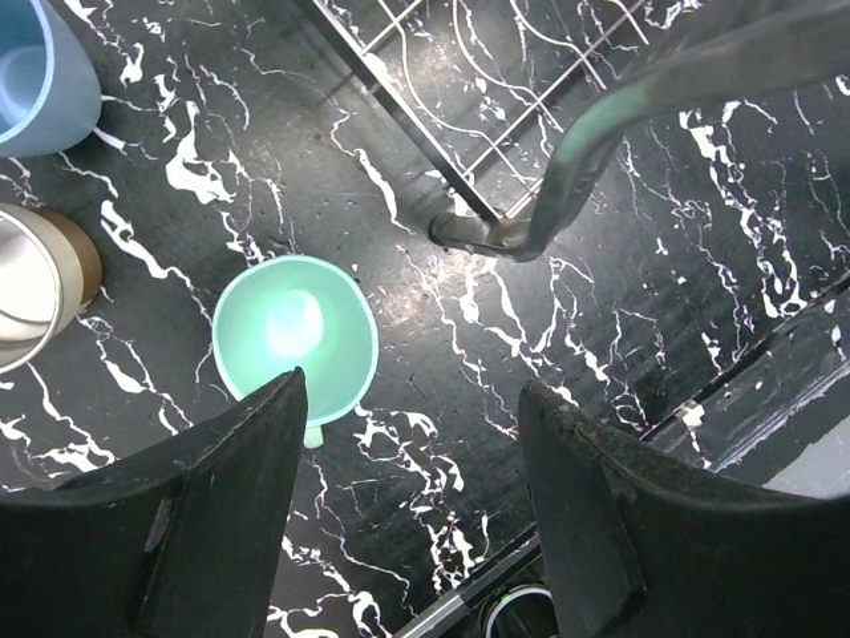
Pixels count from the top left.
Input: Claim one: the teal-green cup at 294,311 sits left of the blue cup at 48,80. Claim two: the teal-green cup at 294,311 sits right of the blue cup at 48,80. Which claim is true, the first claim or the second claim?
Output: the second claim
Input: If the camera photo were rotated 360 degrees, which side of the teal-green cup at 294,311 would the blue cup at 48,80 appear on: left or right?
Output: left
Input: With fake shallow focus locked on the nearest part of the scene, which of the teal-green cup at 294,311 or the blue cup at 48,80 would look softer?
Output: the teal-green cup
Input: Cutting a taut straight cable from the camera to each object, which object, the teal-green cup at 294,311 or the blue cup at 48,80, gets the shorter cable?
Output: the blue cup
